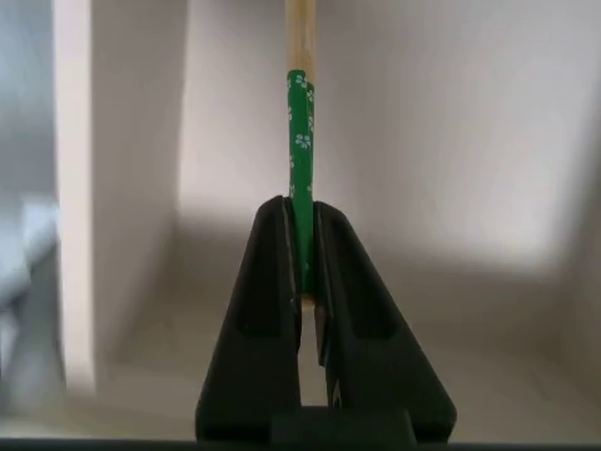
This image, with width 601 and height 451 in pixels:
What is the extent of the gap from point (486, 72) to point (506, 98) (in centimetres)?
2.4

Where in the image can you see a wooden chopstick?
(298, 125)

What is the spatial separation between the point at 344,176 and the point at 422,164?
5.7 cm

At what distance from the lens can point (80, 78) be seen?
167 mm

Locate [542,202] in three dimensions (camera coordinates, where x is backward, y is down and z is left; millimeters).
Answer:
(-317, -17, -179)

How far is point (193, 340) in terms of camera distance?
0.287 m

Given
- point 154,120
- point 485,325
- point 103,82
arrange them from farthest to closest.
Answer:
point 485,325, point 154,120, point 103,82

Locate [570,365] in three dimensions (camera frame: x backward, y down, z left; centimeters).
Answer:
(-31.8, 10.4, -20.0)

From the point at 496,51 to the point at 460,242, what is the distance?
0.137 meters

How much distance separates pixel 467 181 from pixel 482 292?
93 millimetres

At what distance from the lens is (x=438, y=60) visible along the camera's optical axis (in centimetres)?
28.8

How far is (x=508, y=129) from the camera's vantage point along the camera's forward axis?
301 millimetres

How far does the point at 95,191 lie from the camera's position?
188 mm

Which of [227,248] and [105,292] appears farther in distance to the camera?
[227,248]

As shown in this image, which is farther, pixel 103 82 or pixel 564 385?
pixel 564 385

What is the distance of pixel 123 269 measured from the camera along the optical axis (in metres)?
0.234

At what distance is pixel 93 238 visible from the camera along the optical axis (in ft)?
0.631

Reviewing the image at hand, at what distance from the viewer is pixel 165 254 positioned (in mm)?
313
